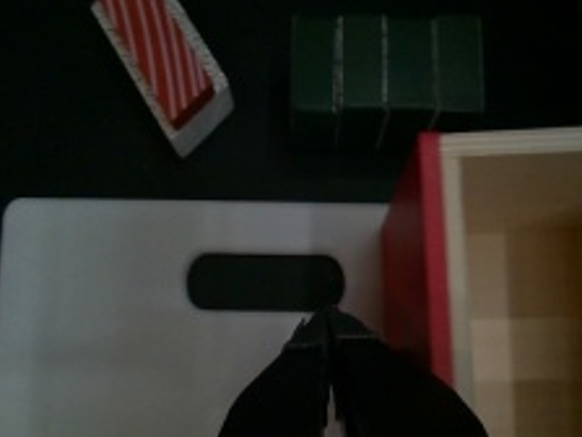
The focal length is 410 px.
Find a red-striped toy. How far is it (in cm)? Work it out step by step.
Location: (157, 48)
Endpoints: (125, 65), (191, 24)
Apparent span = sqrt((191 - 125)**2 + (65 - 24)**2) = 78 px
True span ~ 3.8 cm
Depth = focal length * true span / apparent span = 410 * 3.8 / 78 = 20.0 cm
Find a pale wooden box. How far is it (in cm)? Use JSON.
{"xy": [533, 287], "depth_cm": 21.3}
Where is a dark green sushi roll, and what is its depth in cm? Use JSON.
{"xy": [378, 66], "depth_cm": 18.9}
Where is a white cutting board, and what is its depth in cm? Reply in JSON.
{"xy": [131, 391], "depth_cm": 21.7}
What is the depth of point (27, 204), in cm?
22.4
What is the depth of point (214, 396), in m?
0.214
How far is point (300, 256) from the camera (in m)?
0.219
